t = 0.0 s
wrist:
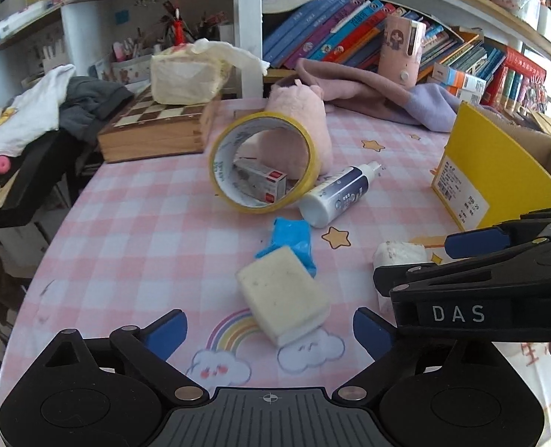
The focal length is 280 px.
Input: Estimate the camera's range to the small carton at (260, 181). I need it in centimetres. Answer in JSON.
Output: {"estimate_cm": 25.6}
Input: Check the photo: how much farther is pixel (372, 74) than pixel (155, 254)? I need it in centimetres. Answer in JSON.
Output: {"estimate_cm": 18.0}
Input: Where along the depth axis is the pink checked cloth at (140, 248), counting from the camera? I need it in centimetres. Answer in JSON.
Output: {"estimate_cm": 22.4}
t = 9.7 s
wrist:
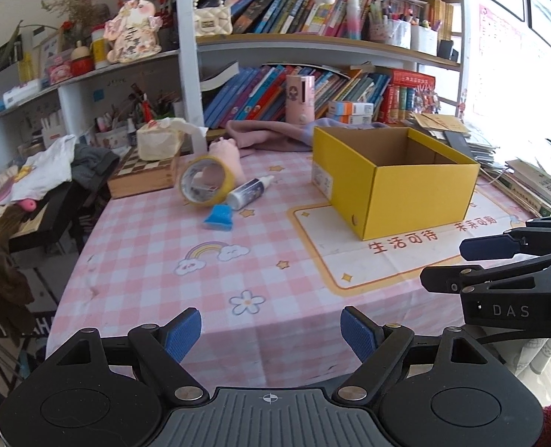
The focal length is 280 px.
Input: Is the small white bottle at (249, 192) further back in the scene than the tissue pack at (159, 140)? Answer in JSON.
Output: {"estimate": false}
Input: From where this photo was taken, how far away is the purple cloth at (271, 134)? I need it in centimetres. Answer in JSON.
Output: {"estimate_cm": 69.0}
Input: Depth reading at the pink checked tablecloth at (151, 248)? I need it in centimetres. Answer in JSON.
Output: {"estimate_cm": 39.0}
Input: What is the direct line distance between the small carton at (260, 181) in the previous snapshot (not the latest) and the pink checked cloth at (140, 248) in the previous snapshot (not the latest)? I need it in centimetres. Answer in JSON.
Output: {"estimate_cm": 12.4}
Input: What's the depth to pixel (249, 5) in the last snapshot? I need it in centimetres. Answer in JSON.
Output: {"estimate_cm": 62.1}
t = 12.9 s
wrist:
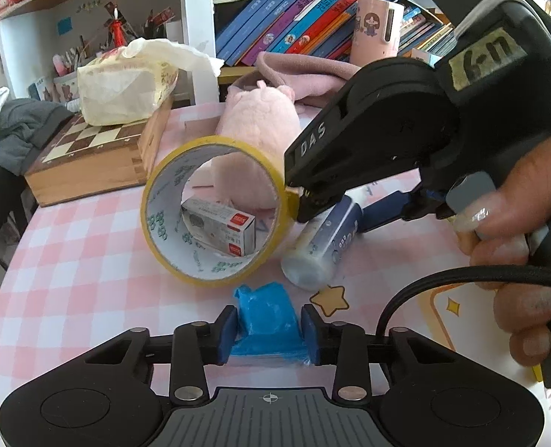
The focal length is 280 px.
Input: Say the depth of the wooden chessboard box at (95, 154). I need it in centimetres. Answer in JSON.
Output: {"estimate_cm": 22.0}
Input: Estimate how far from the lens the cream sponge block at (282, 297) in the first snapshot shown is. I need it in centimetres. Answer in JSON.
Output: {"estimate_cm": 16.3}
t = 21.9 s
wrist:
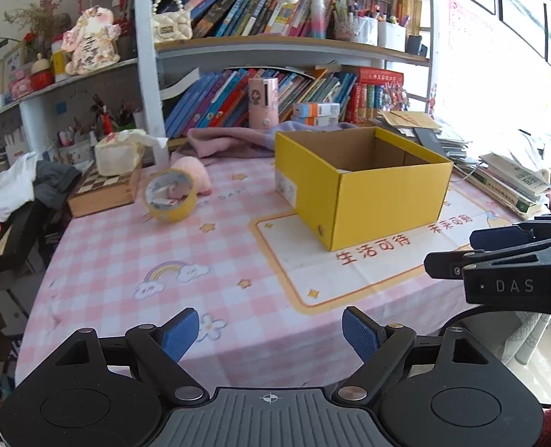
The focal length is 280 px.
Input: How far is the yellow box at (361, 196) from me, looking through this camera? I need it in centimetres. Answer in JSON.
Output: {"estimate_cm": 34.3}
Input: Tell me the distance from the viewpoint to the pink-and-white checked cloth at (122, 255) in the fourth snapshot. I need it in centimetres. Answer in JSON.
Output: {"estimate_cm": 37.5}
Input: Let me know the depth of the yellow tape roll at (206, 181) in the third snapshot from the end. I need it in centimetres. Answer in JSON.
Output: {"estimate_cm": 49.5}
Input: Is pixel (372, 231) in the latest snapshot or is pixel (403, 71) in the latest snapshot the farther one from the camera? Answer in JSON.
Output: {"estimate": "pixel (403, 71) in the latest snapshot"}
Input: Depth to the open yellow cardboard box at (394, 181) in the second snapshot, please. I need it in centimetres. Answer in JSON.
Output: {"estimate_cm": 34.7}
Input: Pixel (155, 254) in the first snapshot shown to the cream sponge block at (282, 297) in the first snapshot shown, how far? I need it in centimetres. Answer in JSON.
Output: {"estimate_cm": 12.1}
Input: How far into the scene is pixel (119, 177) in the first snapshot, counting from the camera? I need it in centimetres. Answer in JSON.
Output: {"estimate_cm": 30.4}
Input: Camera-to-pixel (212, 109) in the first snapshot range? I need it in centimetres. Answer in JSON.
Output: {"estimate_cm": 37.8}
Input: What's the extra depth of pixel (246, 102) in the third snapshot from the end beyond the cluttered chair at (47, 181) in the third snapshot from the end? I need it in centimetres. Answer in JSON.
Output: {"estimate_cm": 27.3}
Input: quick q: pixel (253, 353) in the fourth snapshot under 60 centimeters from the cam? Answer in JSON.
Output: {"estimate": true}
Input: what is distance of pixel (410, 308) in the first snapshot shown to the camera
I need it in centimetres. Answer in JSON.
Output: {"estimate_cm": 8.6}
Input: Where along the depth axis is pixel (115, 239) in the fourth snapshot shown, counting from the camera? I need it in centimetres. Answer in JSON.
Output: {"estimate_cm": 41.0}
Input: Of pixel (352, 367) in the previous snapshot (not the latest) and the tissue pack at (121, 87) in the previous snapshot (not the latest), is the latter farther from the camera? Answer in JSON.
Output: {"estimate": true}
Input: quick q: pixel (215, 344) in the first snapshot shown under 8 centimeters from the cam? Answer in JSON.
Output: {"estimate": false}
